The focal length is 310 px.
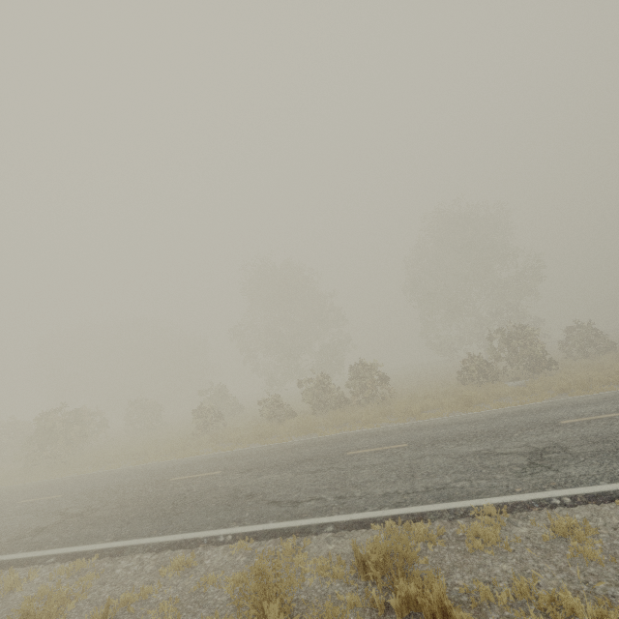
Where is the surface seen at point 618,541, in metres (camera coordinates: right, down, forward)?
(3.99, 2.99, 4.00)

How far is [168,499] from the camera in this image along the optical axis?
819 centimetres

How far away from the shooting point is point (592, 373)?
14.2m

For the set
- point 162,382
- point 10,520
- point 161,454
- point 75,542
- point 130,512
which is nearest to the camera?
point 75,542

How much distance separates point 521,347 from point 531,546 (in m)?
19.0

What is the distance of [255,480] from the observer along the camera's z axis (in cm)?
838

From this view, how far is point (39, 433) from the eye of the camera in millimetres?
18406

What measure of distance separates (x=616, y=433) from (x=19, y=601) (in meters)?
12.0

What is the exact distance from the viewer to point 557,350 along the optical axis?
32875 millimetres

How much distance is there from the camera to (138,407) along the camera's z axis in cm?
2823

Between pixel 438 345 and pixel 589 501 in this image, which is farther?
pixel 438 345

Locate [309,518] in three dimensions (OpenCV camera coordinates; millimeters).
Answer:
(9, 3946, 5832)

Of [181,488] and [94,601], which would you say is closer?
[94,601]

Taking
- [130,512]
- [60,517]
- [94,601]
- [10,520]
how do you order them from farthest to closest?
[10,520] > [60,517] > [130,512] > [94,601]

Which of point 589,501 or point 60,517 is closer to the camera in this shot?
point 589,501

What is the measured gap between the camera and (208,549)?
565 centimetres
